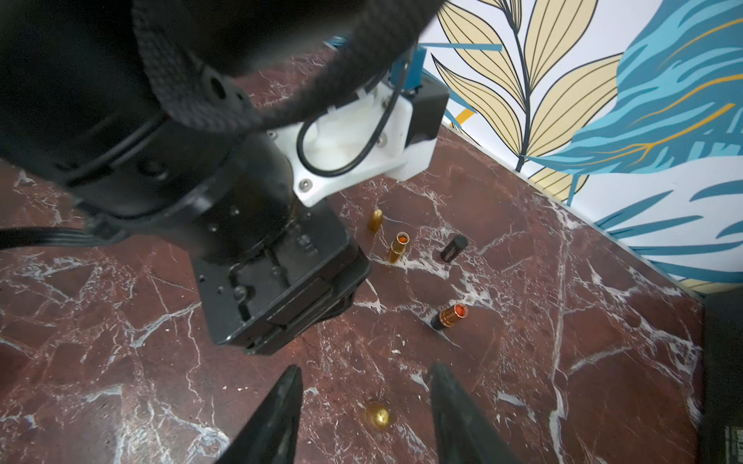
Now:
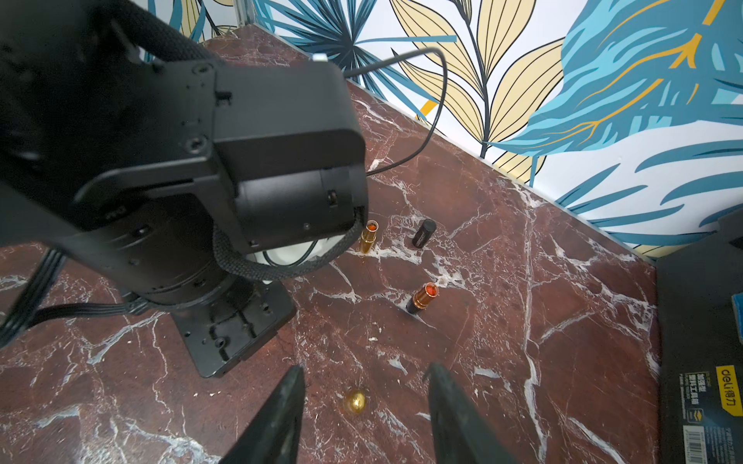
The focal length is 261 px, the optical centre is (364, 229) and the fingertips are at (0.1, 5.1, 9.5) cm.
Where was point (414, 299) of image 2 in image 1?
[440, 316]
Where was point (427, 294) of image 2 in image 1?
[456, 313]
